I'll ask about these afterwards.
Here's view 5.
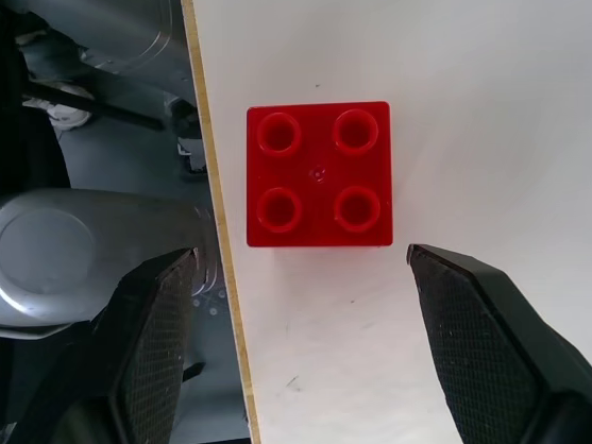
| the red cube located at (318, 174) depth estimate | 10 centimeters. |
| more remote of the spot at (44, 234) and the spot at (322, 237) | The spot at (44, 234). |
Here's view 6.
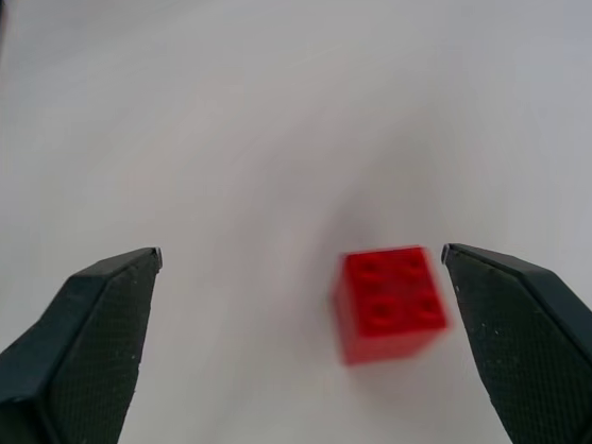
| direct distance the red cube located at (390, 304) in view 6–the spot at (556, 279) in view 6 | 7 centimeters. |
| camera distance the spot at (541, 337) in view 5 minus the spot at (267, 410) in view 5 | -7 centimeters. |
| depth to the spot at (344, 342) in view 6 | 16 centimeters. |
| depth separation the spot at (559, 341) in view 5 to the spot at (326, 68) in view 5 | 7 centimeters. |
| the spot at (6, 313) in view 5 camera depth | 23 centimeters. |
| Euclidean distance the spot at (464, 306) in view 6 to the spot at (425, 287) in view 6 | 5 centimeters. |
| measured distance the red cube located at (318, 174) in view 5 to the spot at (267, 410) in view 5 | 8 centimeters. |
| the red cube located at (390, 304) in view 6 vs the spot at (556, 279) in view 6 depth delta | 7 centimeters. |
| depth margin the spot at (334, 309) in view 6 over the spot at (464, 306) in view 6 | 8 centimeters. |
